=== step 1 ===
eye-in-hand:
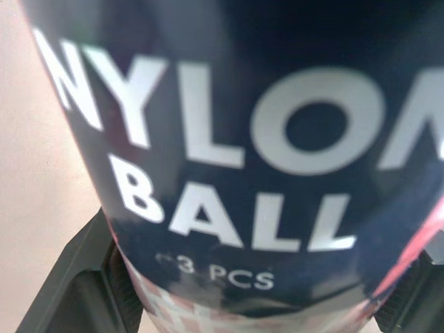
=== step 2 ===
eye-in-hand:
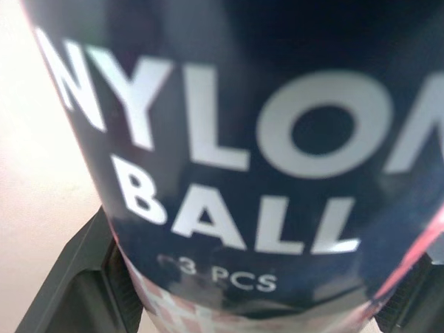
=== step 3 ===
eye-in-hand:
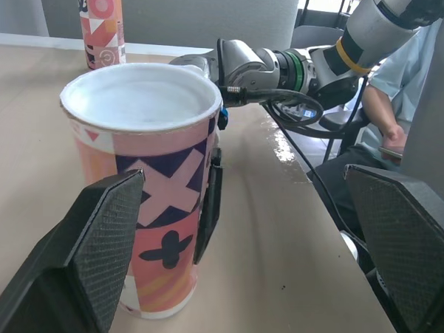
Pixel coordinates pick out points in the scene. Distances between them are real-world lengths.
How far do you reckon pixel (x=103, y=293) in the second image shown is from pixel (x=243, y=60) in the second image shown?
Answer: 5.4 cm
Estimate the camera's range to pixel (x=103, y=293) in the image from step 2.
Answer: 6.0 cm
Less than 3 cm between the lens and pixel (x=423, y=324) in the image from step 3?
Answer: No
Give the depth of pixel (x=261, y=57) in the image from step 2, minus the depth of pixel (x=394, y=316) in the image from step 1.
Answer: -3.0 cm
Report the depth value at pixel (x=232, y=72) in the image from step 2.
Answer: 3.4 cm
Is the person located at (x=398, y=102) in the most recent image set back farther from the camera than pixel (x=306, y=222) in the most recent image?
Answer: Yes
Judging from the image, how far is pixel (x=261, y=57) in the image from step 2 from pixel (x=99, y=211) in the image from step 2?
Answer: 5.4 cm
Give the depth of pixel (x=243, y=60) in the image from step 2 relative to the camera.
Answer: 3.3 cm
